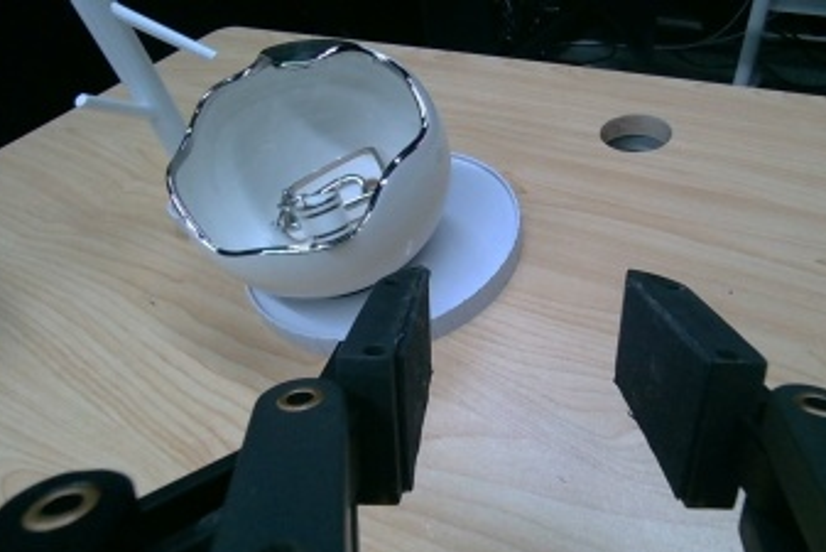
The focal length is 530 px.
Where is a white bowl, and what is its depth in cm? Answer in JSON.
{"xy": [307, 177], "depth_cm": 31.8}
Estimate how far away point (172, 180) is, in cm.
25.2
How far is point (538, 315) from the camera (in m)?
0.278
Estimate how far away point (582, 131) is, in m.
0.390
